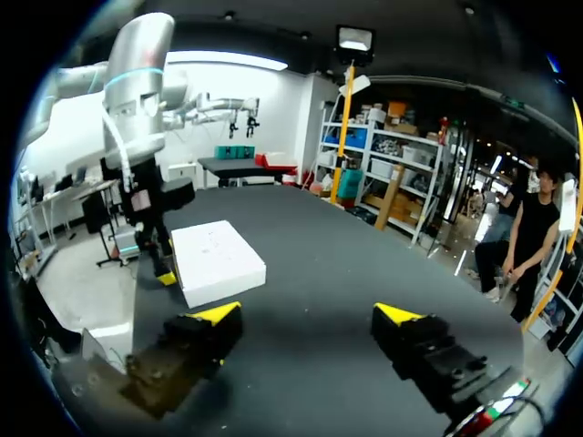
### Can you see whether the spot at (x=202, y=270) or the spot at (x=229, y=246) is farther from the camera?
The spot at (x=229, y=246)

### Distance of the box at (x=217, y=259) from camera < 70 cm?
Yes

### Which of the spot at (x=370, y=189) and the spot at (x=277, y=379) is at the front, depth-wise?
The spot at (x=277, y=379)

